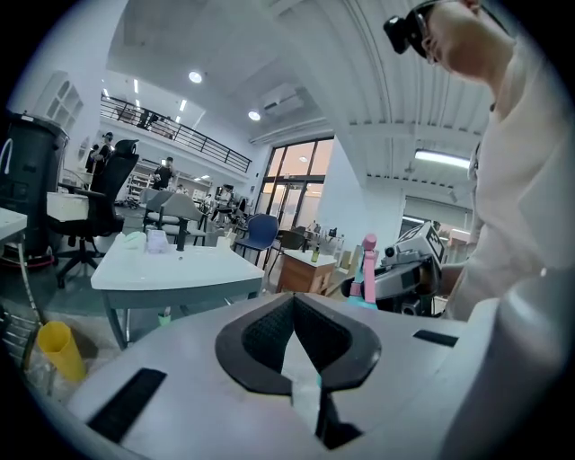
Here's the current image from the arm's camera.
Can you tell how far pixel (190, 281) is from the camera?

About 406 millimetres.

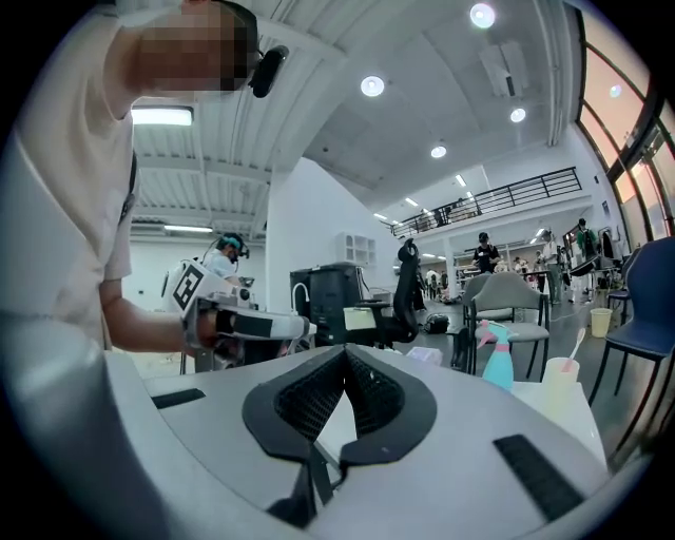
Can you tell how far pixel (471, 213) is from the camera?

About 4532 millimetres.

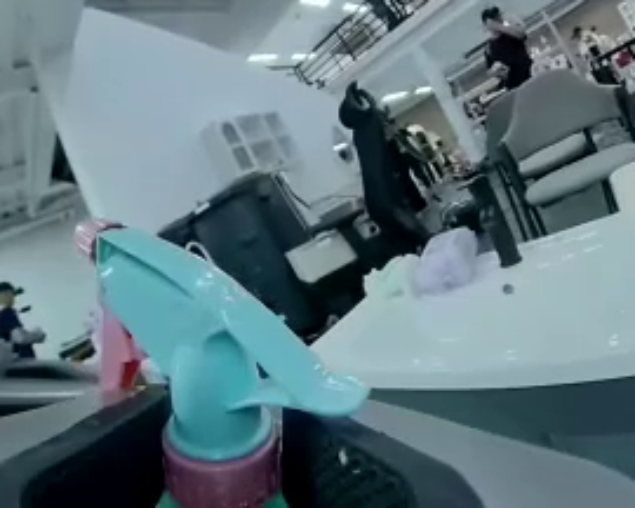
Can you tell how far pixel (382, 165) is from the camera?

About 1440 millimetres.

